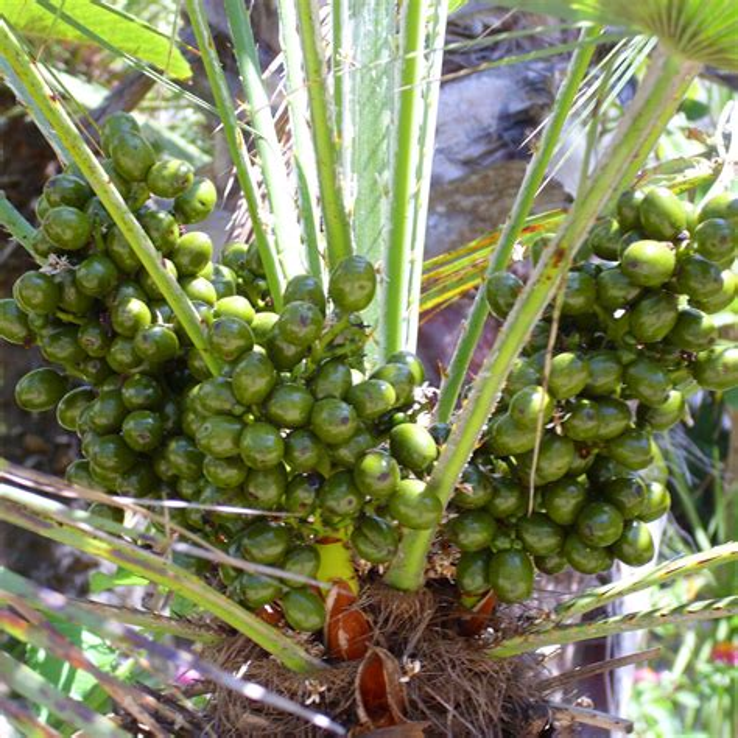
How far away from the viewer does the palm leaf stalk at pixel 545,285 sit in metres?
0.593 metres

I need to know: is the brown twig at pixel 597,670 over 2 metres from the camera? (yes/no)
No

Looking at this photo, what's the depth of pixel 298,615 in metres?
0.677 metres

